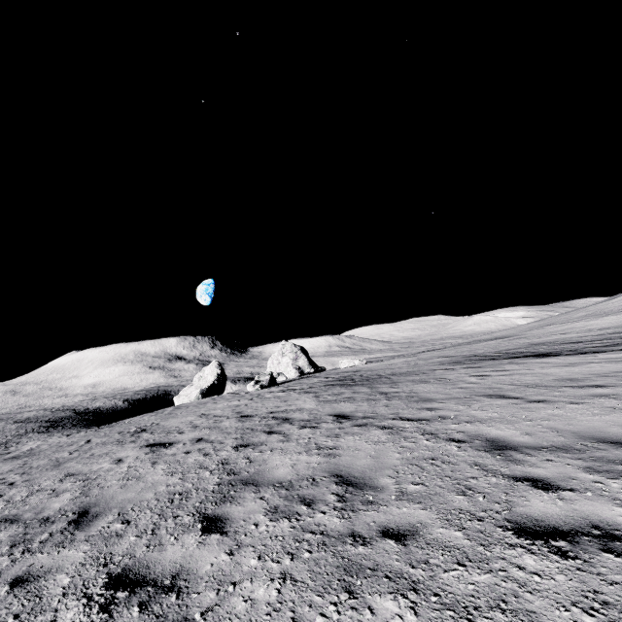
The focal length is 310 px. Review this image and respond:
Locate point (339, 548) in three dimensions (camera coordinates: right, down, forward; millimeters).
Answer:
(292, 2422, 3170)

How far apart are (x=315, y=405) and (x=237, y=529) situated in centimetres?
734

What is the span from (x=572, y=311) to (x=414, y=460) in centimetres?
4937

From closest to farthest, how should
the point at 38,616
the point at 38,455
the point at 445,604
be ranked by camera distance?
the point at 445,604 < the point at 38,616 < the point at 38,455

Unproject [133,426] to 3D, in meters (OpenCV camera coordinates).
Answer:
(-8.55, 5.55, 14.99)

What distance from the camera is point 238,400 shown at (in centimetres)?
1752

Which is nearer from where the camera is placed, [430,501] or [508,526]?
[508,526]

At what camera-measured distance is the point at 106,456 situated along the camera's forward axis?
29.2 ft

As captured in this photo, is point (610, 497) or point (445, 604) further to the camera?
point (610, 497)

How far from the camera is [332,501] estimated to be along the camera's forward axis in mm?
4109

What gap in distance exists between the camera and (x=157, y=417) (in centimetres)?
1658

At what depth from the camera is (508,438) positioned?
210 inches

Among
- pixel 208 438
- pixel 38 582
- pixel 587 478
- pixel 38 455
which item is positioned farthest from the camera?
pixel 38 455

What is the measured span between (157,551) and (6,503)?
5.09 m

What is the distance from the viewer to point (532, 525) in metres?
3.11

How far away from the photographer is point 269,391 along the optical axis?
21.1 metres

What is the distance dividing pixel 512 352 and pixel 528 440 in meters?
15.1

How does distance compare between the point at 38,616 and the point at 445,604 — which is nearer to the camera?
the point at 445,604

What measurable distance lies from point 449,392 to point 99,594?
365 inches

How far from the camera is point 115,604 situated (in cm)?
287

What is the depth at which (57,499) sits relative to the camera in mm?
5875

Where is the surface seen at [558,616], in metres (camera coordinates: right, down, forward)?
(1.73, 2.13, 2.17)

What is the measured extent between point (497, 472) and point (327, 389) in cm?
1119
